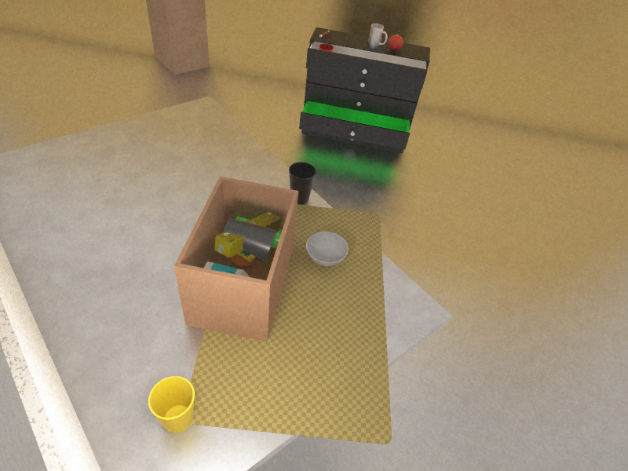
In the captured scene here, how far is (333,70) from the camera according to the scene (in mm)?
2402

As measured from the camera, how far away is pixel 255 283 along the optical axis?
2.991ft

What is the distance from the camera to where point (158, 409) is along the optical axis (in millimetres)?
887

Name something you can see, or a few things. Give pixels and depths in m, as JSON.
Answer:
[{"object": "bowl", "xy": [326, 248], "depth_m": 1.284}, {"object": "cup", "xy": [301, 183], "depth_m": 1.332}]

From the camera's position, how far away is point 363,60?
2.333 m

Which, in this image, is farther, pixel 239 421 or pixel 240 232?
pixel 240 232

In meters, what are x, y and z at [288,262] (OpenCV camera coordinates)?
(-0.069, 0.073, 1.214)

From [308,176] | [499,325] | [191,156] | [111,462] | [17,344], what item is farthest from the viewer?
[499,325]

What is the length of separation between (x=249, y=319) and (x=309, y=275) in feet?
0.842

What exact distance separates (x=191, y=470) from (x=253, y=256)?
1.518 ft

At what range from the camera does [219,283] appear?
933 mm

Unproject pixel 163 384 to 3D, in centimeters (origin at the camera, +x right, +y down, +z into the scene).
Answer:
(-29.2, 28.9, 87.6)

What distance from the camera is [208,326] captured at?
1.060 m

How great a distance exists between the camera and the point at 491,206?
2.518m

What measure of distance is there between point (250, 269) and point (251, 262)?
0.025 m

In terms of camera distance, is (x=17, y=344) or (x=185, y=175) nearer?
(x=17, y=344)

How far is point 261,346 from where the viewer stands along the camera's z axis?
1055 millimetres

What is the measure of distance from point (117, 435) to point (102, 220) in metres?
0.621
